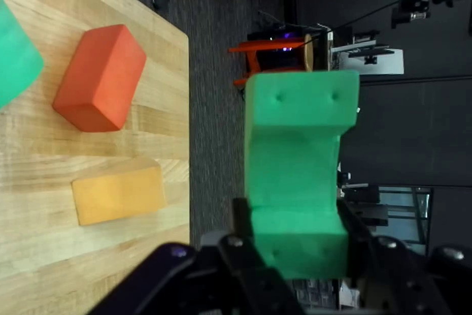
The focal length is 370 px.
For a viewer looking at a mirror reflection of this photo, which item sits on the right-hand side, the red block at (100, 79) or the green arch block at (298, 167)?
The red block.
To push the green arch block at (298, 167) toward the red block at (100, 79), should I put my hand on the left or right side of the green arch block at (298, 167), as seen from the camera?
Right.
If a point cloud filter discards everything beyond a cutoff distance, which of the green arch block at (298, 167) or the red block at (100, 79) could survive while the other is cut?
The green arch block.
